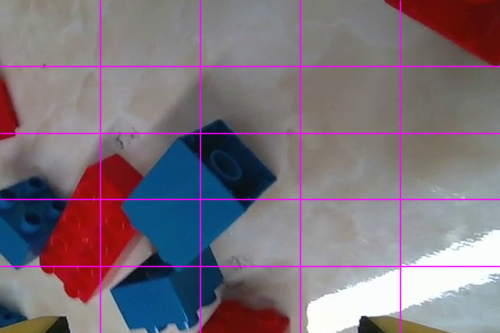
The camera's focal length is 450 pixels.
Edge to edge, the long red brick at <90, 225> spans 3.2 centimetres.
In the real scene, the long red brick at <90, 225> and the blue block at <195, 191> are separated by 6.4 centimetres, point to point.
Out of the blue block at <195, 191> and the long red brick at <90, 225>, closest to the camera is the blue block.
